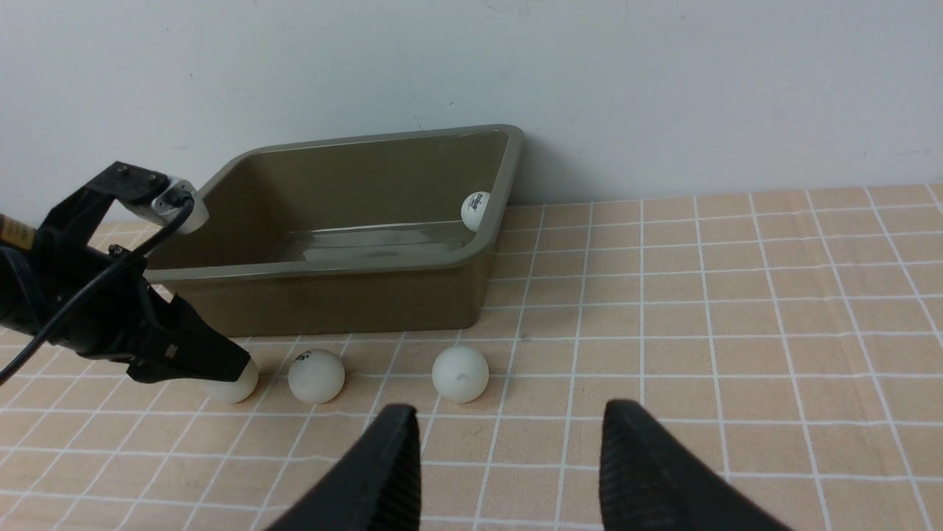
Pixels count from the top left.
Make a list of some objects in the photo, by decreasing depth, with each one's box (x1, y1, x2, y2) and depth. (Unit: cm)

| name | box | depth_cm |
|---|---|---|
| brown bin | [146, 125, 523, 336] | 68.6 |
| white ball | [461, 191, 490, 232] | 62.7 |
| white ball | [288, 349, 345, 404] | 48.4 |
| white ball | [432, 346, 489, 403] | 45.4 |

